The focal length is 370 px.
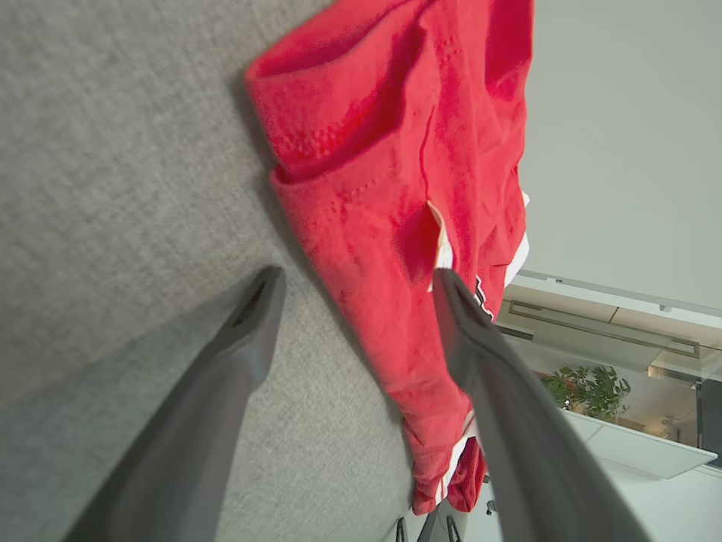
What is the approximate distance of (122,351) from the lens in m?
0.071

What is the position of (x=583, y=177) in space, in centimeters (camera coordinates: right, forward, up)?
(41.0, 67.8, 17.3)

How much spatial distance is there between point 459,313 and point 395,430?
16.8 centimetres

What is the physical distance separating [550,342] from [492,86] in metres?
4.042

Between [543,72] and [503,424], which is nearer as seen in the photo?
[503,424]

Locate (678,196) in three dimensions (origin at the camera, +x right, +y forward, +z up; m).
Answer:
(0.549, 0.633, 0.128)

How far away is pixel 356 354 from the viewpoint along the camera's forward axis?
147 mm

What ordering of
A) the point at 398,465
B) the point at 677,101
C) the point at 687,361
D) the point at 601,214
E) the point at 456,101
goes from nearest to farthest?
the point at 456,101, the point at 398,465, the point at 677,101, the point at 601,214, the point at 687,361

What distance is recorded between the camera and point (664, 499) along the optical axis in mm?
2824

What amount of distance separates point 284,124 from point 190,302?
1.71 inches

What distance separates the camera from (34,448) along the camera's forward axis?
0.217 ft

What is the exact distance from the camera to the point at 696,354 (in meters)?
3.087

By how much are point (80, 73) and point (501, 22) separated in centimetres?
18.7

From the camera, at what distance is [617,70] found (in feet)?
1.743

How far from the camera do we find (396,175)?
0.102 metres

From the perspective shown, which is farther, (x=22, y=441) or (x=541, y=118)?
(x=541, y=118)

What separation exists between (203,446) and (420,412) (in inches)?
5.53

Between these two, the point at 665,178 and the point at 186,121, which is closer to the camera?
the point at 186,121

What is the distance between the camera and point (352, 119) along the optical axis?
3.40 inches

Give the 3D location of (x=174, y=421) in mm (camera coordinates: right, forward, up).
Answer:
(-31, 60, -25)

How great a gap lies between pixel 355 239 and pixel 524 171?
71.9cm

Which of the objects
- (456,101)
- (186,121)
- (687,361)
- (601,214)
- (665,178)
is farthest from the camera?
(687,361)

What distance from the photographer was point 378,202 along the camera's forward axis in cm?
10.3
